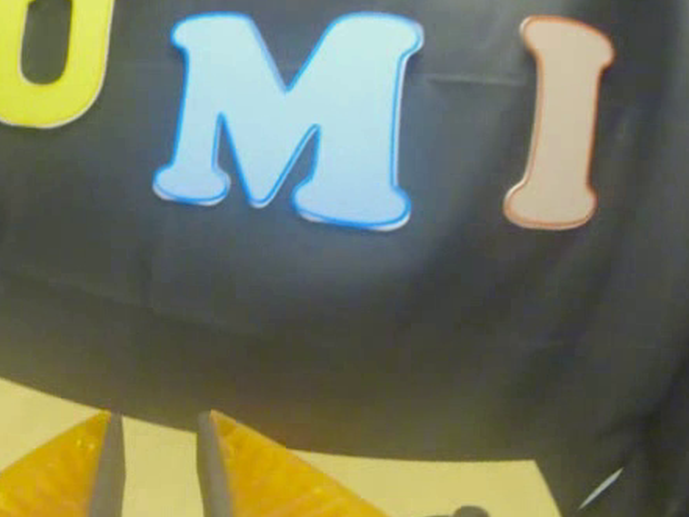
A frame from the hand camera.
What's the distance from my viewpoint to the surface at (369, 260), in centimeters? 58.4 centimetres.
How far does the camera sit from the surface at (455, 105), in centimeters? 54.9 centimetres.
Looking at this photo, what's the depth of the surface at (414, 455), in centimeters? 64.7 centimetres.
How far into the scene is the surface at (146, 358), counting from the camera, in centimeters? 61.1 centimetres.
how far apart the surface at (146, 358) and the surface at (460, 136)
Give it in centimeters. 49.9 centimetres.
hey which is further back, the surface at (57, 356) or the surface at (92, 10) The surface at (57, 356).
